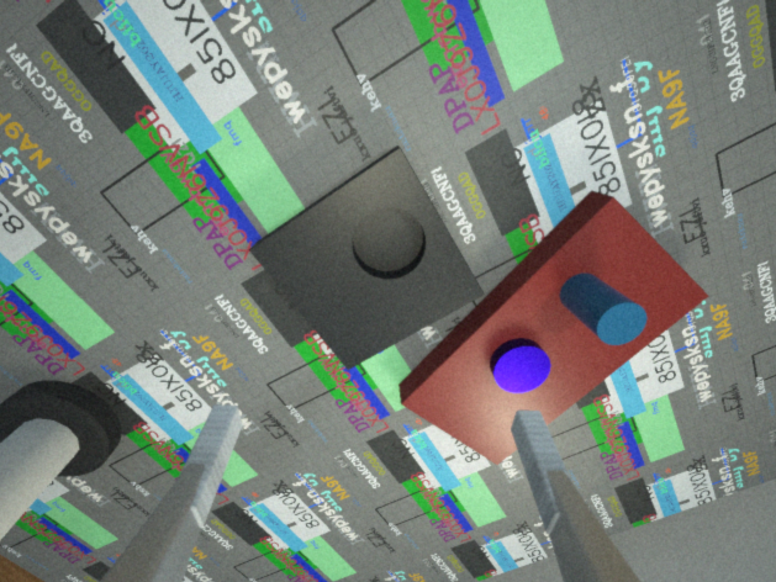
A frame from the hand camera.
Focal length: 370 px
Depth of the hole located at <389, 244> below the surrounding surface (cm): 1.6 cm
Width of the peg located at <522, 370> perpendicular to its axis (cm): 4.0 cm
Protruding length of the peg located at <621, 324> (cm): 4.6 cm
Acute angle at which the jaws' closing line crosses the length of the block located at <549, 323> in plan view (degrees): 52 degrees
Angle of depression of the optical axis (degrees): 66 degrees
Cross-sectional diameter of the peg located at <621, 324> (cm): 2.8 cm
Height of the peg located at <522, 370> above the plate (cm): 1.1 cm
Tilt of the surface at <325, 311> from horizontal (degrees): 0 degrees
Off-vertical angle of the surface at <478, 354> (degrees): 90 degrees
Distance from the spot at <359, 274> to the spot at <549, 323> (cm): 13.8 cm
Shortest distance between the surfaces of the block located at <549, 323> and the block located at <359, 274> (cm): 1.3 cm
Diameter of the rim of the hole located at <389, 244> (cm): 4.8 cm
